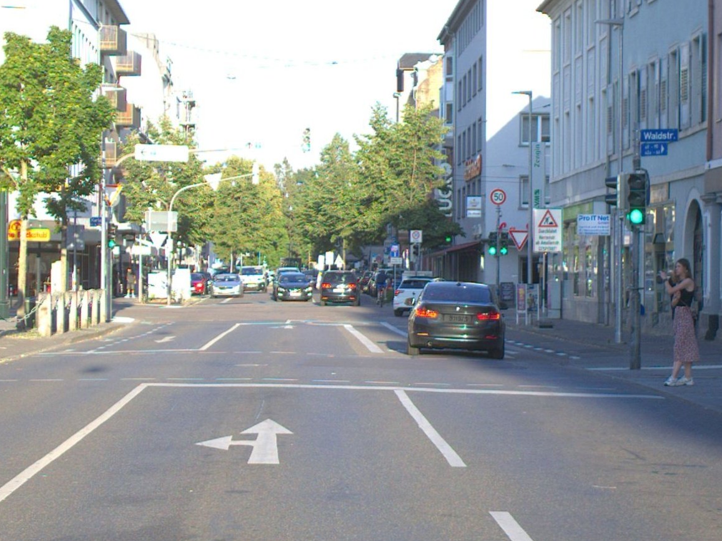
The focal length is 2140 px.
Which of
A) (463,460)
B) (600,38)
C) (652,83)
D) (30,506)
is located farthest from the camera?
(600,38)

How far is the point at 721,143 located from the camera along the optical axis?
161 ft

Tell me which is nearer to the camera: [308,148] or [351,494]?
[351,494]

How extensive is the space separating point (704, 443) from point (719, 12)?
32.1 meters

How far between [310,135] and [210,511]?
6041 centimetres

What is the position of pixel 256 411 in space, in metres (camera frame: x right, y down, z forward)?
(-1.05, 1.41, 21.48)

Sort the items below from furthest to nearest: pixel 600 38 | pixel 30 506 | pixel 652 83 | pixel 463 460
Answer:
pixel 600 38 > pixel 652 83 > pixel 463 460 > pixel 30 506

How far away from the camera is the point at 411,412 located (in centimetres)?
2157

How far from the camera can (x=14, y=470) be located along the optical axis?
1567cm

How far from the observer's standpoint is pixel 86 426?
19772mm

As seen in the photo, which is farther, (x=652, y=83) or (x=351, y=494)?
(x=652, y=83)

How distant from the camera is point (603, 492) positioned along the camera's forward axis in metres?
14.3

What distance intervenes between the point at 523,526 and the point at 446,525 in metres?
0.44

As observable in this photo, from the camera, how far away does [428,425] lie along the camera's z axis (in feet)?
66.0

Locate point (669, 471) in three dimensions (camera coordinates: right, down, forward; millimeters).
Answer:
(2301, 1493, 16041)

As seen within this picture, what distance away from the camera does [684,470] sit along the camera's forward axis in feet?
52.6

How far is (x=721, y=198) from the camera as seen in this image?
49.0 m

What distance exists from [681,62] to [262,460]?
39.9 meters

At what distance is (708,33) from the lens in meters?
50.9

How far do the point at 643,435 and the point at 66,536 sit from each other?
8.72 meters

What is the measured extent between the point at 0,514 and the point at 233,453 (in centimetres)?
414

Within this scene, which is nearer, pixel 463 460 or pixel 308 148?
pixel 463 460

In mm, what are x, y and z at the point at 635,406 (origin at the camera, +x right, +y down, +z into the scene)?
(2936, 1442, 22942)
